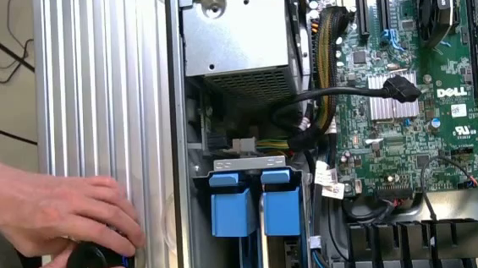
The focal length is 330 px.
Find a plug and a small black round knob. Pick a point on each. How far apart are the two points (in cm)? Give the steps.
Plug: at (401, 89), depth ≈ 24.9 cm
Small black round knob: at (90, 258), depth ≈ 33.4 cm
Gap across the image ≈ 31.7 cm
Depth gap = 33.4 − 24.9 = 8.5 cm
Distance = √(gap across the image² + depth gap²) = √(31.7² + 8.5²) = 32.8 cm
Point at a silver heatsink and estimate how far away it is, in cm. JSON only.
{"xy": [384, 109], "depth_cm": 31.4}
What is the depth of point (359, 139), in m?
0.33
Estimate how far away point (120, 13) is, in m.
0.40
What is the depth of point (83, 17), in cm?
40.4
